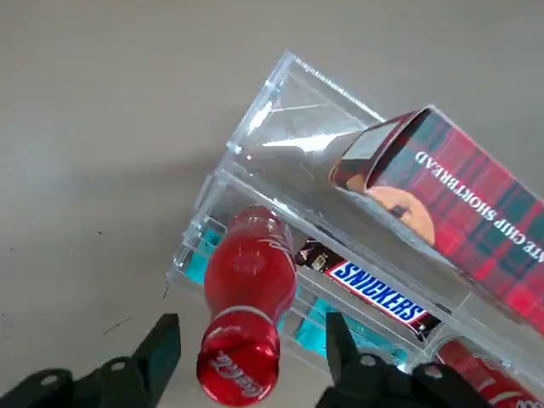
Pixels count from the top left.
(1) How far do you reckon point (x=69, y=15) is from the Coca-Cola bottle located at (x=245, y=302)?
Solution: 355 millimetres.
(2) Is the distance from the camera to point (x=448, y=162) smaller than the distance from the camera to point (x=69, y=15)? Write 1 for yes and 0 for no.
Solution: 1
(3) What is the Euclidean distance between point (x=444, y=141) and point (x=263, y=122)?
Solution: 127 millimetres.
